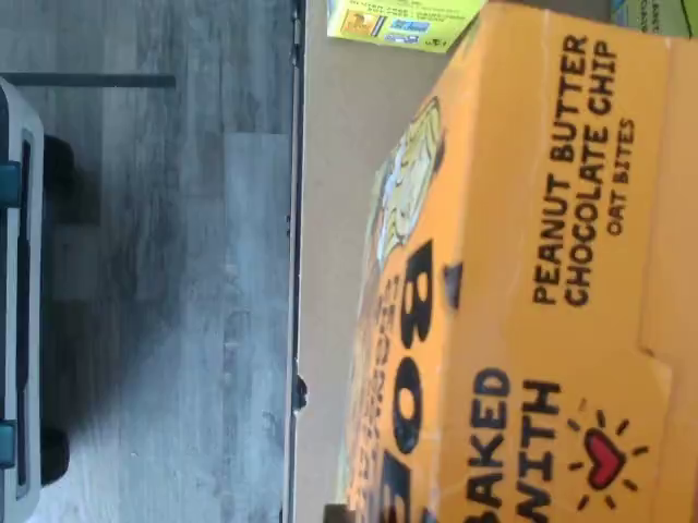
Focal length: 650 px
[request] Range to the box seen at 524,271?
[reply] 0.112 meters
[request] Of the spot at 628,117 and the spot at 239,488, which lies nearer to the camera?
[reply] the spot at 628,117
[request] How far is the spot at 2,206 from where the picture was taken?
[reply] 0.602 meters
